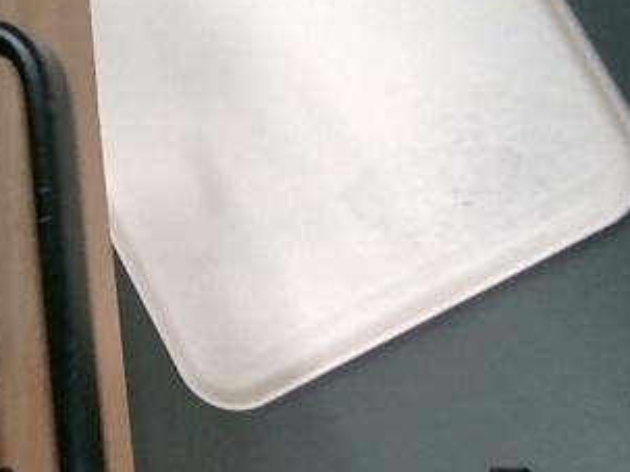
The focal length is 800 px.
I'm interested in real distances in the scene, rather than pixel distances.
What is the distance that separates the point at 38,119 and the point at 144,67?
26.8 centimetres

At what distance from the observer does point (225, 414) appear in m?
0.45

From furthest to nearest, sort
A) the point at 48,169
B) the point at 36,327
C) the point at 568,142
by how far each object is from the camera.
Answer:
1. the point at 568,142
2. the point at 36,327
3. the point at 48,169

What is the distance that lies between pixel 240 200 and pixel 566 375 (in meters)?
0.19

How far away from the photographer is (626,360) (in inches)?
16.16

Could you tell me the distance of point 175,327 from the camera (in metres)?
0.45

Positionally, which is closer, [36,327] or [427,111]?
[36,327]

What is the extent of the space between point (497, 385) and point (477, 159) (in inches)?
4.66

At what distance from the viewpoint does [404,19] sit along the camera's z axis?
42.0 cm

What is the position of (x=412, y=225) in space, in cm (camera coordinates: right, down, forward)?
(5.1, -0.6, 42.5)

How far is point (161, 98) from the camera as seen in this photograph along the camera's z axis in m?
0.45

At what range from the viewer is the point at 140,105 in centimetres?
44.7

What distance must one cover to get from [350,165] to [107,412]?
237mm

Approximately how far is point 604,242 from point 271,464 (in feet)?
0.70

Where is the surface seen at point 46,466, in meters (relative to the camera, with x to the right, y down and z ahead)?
(-0.074, 0.063, 0.220)

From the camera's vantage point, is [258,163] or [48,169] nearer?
[48,169]

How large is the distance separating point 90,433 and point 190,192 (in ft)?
0.88

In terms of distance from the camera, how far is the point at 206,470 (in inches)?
17.76

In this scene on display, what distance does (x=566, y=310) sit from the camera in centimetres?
41.4

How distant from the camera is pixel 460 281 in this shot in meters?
0.42

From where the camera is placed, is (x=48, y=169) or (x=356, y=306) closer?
(x=48, y=169)

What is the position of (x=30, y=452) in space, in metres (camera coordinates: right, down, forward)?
(-0.076, 0.058, 0.213)

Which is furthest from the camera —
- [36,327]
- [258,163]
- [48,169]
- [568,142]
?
[258,163]
